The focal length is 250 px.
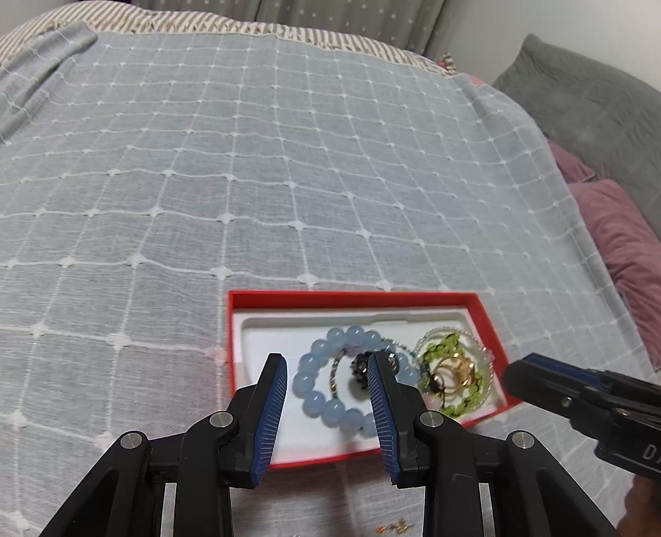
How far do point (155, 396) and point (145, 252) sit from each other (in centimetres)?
12.5

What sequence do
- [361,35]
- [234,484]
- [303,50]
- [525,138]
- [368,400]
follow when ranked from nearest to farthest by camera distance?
[234,484] < [368,400] < [525,138] < [303,50] < [361,35]

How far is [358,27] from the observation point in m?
1.639

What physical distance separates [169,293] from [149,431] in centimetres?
10.4

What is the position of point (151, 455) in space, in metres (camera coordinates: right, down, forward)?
(-0.050, 0.050, 0.061)

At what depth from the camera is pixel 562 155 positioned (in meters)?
0.764

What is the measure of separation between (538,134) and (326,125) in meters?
0.516

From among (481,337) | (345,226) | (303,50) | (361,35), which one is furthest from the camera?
(361,35)

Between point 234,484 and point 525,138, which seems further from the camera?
point 525,138

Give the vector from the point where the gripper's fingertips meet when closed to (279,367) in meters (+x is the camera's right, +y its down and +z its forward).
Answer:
(-0.019, 0.000, -0.020)

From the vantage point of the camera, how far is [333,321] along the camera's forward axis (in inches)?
7.19

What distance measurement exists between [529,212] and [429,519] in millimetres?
635

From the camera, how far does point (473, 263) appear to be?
1.147 feet

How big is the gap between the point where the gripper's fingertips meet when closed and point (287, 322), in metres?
0.051

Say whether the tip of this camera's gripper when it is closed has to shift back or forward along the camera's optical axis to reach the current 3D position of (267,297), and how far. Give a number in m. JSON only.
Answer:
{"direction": "forward", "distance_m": 0.034}

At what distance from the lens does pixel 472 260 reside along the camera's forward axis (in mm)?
352

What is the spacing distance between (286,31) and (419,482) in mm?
911

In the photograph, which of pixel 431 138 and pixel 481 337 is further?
pixel 431 138

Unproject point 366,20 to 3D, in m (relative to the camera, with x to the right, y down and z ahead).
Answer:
(0.260, -1.877, 1.594)

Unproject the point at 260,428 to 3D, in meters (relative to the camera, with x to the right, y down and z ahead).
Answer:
(-0.020, 0.044, 0.078)

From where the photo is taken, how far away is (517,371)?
12.5 cm

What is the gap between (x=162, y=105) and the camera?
424mm

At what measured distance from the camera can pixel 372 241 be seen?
1.038 ft

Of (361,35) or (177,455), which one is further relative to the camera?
(361,35)

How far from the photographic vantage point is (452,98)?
0.641m

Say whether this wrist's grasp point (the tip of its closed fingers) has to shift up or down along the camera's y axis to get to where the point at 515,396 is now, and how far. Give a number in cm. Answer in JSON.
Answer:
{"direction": "down", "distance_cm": 2.6}

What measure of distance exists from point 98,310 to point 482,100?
86.4 centimetres
